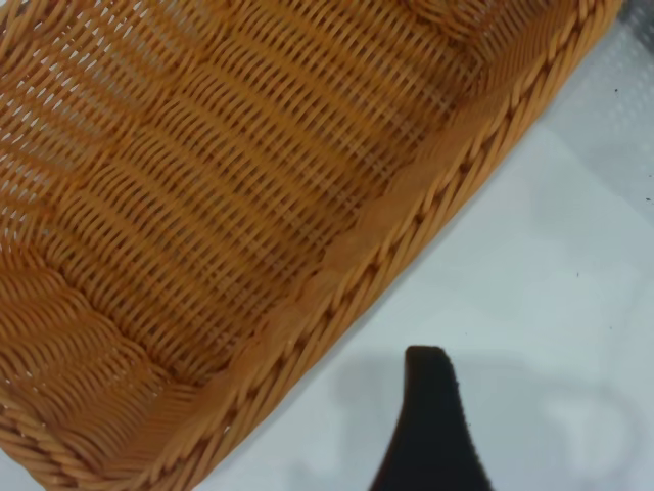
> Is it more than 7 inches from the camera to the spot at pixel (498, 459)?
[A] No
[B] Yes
B
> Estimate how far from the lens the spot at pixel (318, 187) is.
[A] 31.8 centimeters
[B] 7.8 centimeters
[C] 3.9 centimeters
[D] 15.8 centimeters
A
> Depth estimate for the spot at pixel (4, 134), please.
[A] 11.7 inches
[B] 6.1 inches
A
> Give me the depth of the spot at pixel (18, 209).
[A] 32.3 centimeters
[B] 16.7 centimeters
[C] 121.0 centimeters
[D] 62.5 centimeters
A
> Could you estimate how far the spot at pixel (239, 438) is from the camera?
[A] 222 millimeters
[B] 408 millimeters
A
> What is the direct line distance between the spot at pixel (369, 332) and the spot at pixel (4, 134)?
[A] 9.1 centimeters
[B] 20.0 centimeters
B
